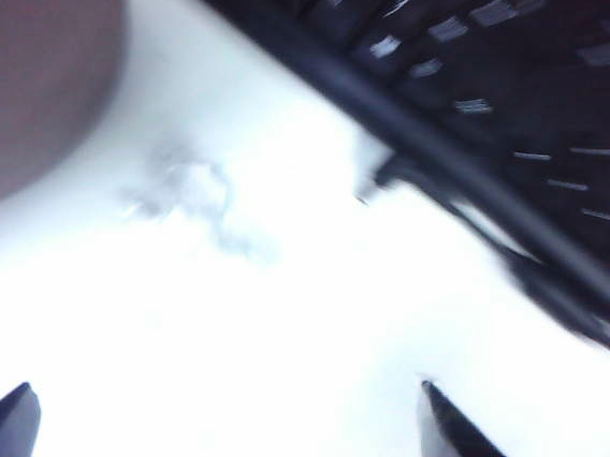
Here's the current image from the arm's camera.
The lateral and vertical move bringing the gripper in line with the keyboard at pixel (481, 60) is 91 mm to the right and 25 mm up.
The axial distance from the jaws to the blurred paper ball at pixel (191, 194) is 105 mm.
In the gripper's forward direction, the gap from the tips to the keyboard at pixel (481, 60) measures 140 mm.
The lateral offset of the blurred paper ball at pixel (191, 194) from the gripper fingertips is 26 mm to the left.
